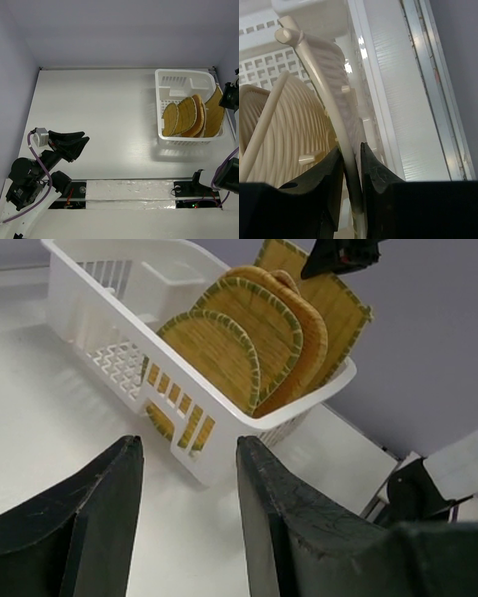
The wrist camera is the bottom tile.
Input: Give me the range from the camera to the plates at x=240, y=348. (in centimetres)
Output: 58.7
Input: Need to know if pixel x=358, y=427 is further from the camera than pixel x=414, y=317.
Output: Yes
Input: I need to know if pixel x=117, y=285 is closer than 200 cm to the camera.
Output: Yes
